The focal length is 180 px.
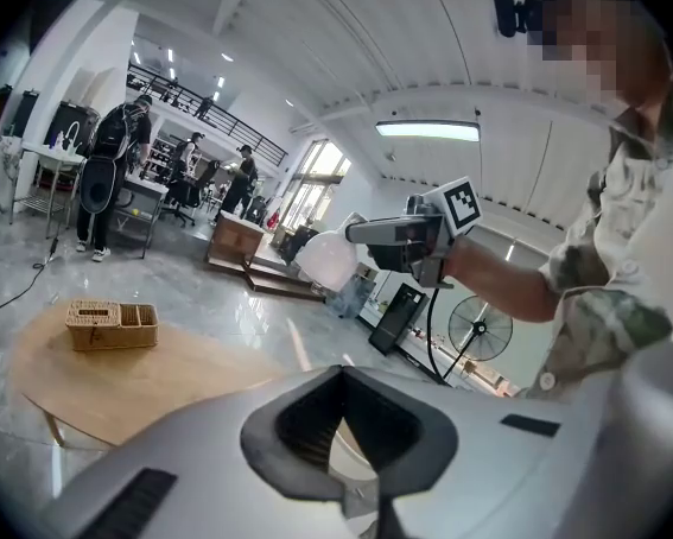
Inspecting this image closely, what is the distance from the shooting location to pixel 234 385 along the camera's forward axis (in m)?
0.529

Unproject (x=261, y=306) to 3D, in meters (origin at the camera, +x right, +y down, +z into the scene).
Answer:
(-0.934, 0.463, 2.125)

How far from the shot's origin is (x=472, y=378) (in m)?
2.057

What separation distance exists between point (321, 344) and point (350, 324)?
1.130m

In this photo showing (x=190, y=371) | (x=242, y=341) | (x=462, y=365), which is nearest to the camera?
(x=190, y=371)

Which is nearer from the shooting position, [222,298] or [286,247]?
[222,298]

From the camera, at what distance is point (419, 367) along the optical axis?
254.7 centimetres

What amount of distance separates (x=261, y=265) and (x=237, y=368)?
260.4cm

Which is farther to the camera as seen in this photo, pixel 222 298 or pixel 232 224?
pixel 232 224

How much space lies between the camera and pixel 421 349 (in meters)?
2.628

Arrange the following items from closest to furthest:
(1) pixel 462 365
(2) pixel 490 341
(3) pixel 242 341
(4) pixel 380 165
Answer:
(3) pixel 242 341
(2) pixel 490 341
(1) pixel 462 365
(4) pixel 380 165

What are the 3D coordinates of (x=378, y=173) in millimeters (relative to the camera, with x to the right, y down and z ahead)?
(903, -2111, 3656)

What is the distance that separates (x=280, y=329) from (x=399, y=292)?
5.644 feet

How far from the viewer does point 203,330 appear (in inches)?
48.62

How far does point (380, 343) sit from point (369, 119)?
3351mm

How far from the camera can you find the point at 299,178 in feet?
21.770

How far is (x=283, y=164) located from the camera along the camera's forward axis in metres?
7.583

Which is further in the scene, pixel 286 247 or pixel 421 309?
pixel 286 247

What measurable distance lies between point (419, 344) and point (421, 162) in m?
3.027

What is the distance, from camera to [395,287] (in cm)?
328.4

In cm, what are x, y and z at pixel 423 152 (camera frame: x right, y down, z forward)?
(130.3, -179.3, 231.6)

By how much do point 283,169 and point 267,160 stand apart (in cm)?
77.7

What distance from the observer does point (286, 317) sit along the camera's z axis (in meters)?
2.193
